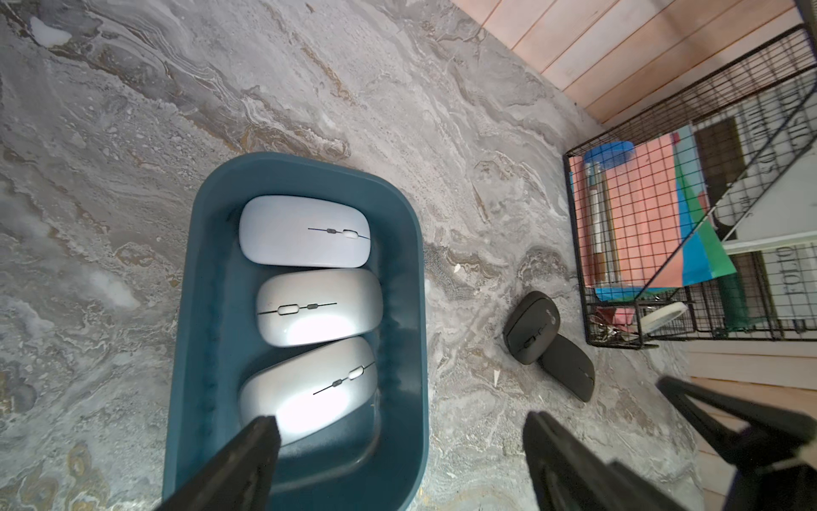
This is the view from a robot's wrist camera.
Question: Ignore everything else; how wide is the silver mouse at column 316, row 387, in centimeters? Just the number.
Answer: 5.7

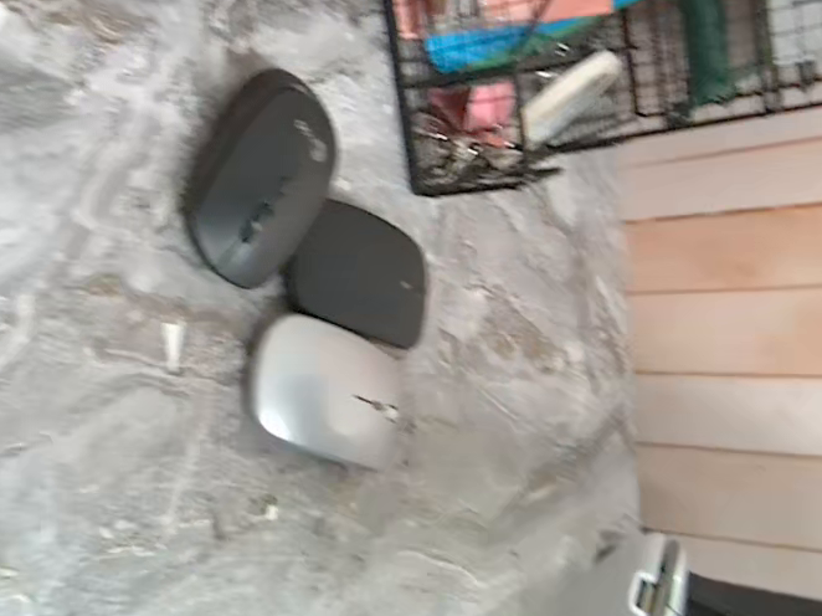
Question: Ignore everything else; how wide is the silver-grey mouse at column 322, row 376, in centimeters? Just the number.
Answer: 5.4

